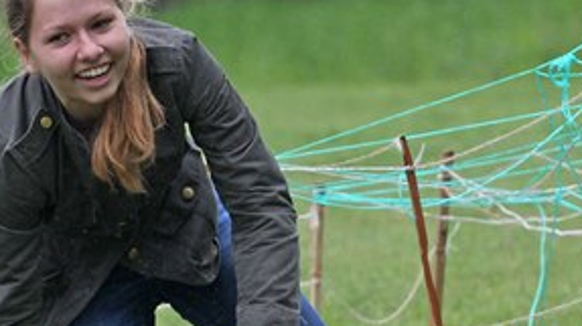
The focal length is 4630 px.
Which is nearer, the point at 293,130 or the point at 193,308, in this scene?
the point at 193,308

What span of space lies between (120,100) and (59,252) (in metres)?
0.91

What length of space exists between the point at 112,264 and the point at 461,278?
376 inches

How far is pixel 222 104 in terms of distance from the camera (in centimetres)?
1181

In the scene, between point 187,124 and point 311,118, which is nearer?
point 187,124

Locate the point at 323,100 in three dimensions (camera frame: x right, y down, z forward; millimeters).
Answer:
(262, -507, 37392)

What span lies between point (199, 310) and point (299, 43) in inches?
1180

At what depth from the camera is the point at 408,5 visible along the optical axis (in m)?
45.6

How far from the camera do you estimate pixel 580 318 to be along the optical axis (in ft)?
63.2

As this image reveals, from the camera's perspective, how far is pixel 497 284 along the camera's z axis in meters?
21.4

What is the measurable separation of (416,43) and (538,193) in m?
27.4

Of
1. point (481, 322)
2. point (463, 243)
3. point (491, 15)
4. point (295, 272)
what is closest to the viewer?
point (295, 272)

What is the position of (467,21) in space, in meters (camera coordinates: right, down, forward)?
(1.63, -1.31, 42.92)

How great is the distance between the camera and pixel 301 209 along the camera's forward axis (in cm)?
2513

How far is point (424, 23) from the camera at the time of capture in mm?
43105

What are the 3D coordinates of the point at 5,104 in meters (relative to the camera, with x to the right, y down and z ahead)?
(-0.74, -0.15, 11.96)

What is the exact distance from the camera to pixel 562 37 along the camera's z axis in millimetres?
40805

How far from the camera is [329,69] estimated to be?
4112 cm

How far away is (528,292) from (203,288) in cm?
823

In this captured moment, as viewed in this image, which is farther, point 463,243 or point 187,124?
point 463,243

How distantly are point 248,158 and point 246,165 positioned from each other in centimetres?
3

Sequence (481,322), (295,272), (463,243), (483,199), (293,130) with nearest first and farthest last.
(295,272), (483,199), (481,322), (463,243), (293,130)

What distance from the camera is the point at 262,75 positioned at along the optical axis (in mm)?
40827
